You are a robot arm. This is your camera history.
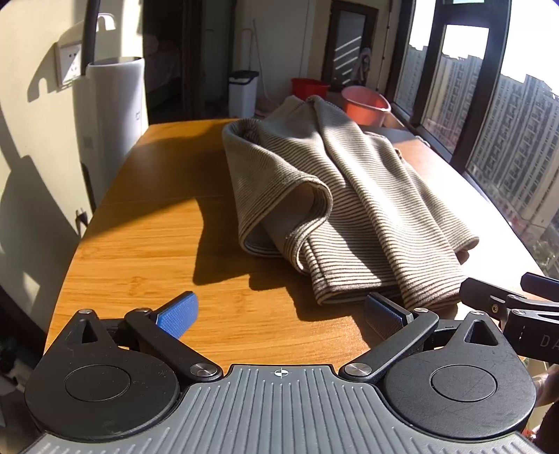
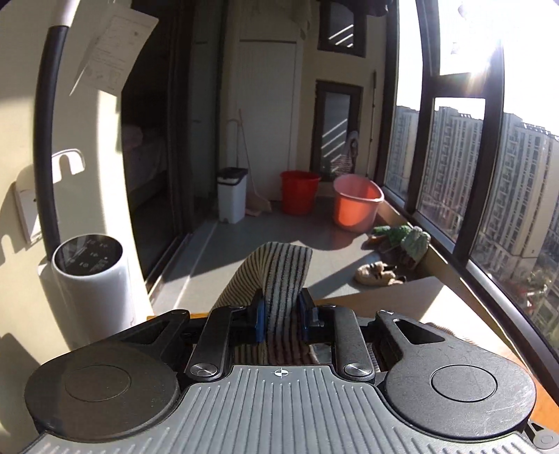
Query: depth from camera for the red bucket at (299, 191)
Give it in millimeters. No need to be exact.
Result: 2136
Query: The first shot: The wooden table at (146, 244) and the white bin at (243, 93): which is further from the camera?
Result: white bin
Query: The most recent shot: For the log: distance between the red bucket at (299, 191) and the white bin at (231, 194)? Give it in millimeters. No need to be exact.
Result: 574
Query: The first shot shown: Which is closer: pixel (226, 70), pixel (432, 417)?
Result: pixel (432, 417)
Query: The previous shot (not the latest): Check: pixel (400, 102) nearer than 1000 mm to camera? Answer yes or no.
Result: No
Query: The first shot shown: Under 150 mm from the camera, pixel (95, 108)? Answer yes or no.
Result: No
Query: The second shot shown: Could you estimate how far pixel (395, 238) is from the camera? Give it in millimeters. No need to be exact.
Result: 1636
